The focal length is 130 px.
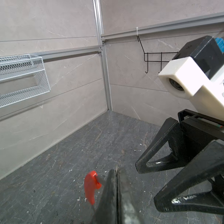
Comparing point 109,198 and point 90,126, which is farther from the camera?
point 90,126

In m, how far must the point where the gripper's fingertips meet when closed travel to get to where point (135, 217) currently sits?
0.04

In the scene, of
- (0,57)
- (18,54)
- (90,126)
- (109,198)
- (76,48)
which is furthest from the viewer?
(90,126)

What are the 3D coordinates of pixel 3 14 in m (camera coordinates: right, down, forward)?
(-0.400, -0.336, 0.466)

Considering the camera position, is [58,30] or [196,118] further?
[58,30]

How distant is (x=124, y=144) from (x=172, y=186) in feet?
1.74

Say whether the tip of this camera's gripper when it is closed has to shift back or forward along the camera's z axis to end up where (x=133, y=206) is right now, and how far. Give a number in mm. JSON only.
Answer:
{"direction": "back", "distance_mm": 29}

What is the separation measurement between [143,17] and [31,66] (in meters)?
0.56

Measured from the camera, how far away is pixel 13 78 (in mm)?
531

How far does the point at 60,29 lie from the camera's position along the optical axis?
0.62m

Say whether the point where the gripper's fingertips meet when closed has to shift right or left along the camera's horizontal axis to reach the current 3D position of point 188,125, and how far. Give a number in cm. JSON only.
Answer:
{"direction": "right", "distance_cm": 8.6}

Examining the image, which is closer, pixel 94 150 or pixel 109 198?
pixel 109 198

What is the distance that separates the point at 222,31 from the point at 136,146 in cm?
55.3

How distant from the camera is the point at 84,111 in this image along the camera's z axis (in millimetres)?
845

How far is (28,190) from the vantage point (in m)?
0.49

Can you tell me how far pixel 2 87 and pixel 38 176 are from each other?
0.36 m

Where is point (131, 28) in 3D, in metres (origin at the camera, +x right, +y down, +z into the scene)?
(0.107, -0.430, 0.666)

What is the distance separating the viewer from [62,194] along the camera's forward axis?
460 millimetres

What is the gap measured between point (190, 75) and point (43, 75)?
55.3cm

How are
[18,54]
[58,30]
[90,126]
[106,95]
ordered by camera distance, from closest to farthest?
[18,54], [58,30], [90,126], [106,95]

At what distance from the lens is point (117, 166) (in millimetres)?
528

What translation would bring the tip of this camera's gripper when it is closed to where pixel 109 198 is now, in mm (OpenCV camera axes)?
(-5, -1, -24)

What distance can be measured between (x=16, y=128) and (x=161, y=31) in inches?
30.22

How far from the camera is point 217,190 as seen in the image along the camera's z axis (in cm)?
11.9

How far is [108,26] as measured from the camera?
2.471ft

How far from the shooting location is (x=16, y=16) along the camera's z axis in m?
0.49

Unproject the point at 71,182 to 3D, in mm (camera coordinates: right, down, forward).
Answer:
(-153, 249, 497)
